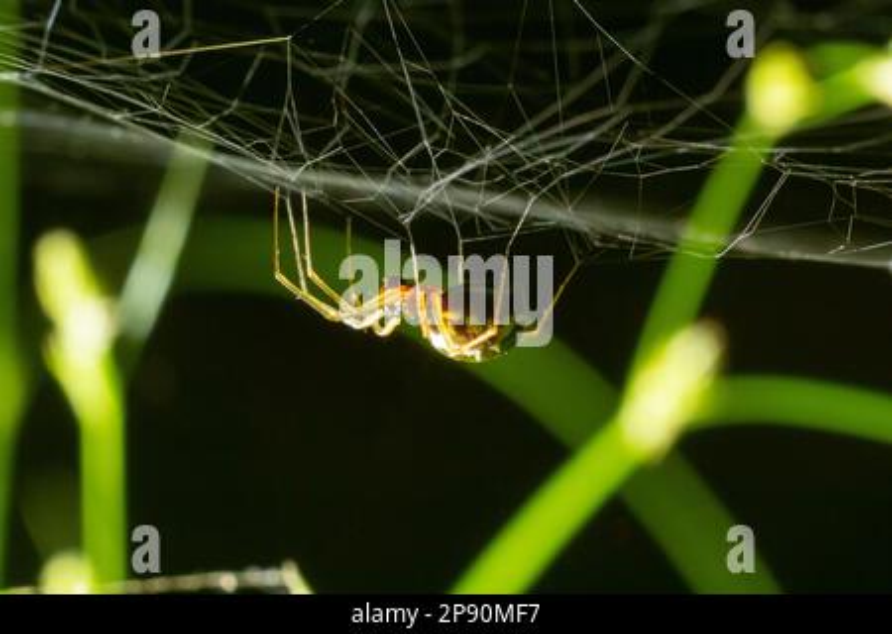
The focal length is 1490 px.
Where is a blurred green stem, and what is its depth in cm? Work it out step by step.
Location: (90, 395)
Opposite edges: (62, 232), (117, 581)
Span in the image = √((117 − 62)² + (581 − 232)²) = 353 px
True span ≈ 1.7 cm
Depth = focal length × true span / span in the image = 1490 × 1.7 / 353 = 7.2 cm
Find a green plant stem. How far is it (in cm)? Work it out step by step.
Location: (512, 373)
Opposite edges: (108, 236), (774, 587)
Span in the image = √((774 − 108)² + (587 − 236)²) = 753 px
True span ≈ 3.6 cm
Depth = focal length × true span / span in the image = 1490 × 3.6 / 753 = 7.1 cm
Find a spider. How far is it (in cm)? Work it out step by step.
Location: (393, 304)
Opposite edges: (274, 256), (512, 347)
Span in the image = √((512 − 274)² + (347 − 256)²) = 255 px
True span ≈ 1.1 cm
Depth = focal length × true span / span in the image = 1490 × 1.1 / 255 = 6.4 cm
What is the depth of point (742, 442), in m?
0.071
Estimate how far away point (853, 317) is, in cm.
7.2
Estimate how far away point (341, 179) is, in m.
0.062
